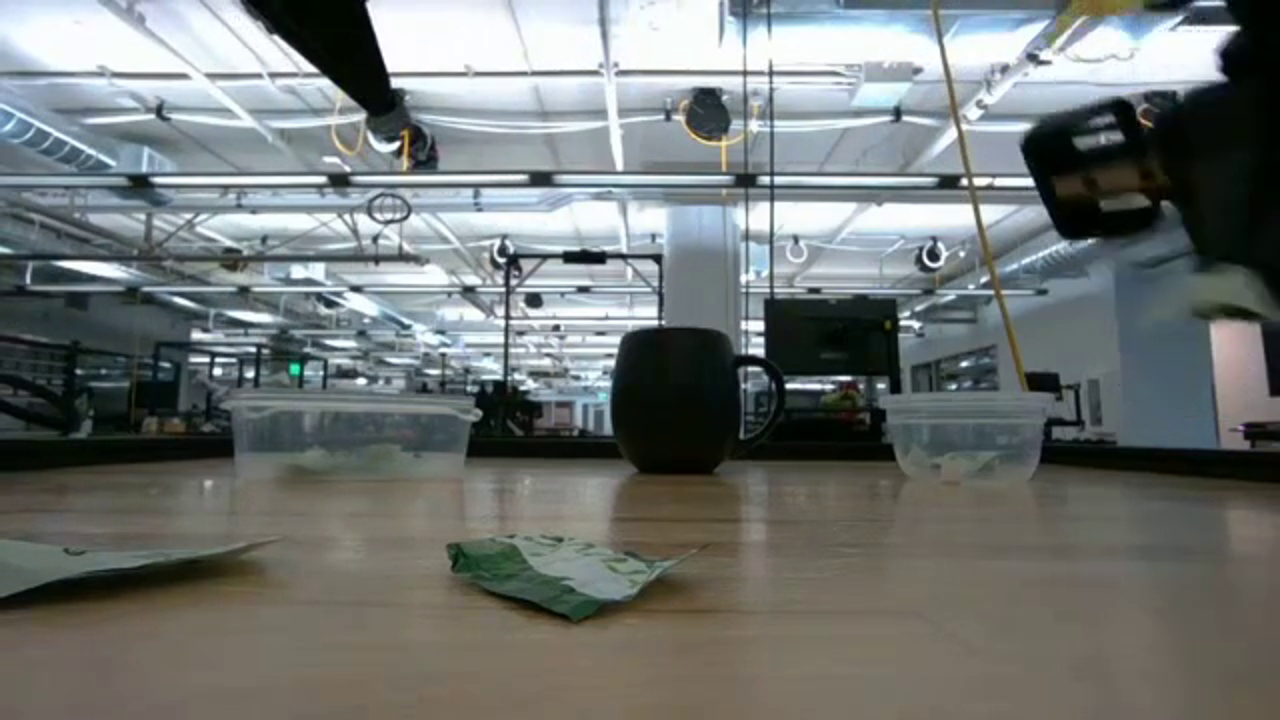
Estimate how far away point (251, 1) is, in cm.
26.6
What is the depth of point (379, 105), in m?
0.269
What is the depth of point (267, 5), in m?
0.263
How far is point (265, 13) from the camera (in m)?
0.265
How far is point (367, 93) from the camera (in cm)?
26.8
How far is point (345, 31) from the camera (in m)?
0.232
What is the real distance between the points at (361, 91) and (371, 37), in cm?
3.6
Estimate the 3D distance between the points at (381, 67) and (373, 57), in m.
0.004
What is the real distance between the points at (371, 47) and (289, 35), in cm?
5.5
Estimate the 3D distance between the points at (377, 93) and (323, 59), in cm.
2.4
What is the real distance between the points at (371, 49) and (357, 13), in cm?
1.2
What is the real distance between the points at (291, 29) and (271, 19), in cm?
1.1
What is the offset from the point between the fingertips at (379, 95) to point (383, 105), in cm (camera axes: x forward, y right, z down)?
1.3, -0.3, -0.1
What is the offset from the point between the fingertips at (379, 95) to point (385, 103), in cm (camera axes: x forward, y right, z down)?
1.3, -0.3, -0.2
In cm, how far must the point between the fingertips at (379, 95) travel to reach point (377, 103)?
1.4
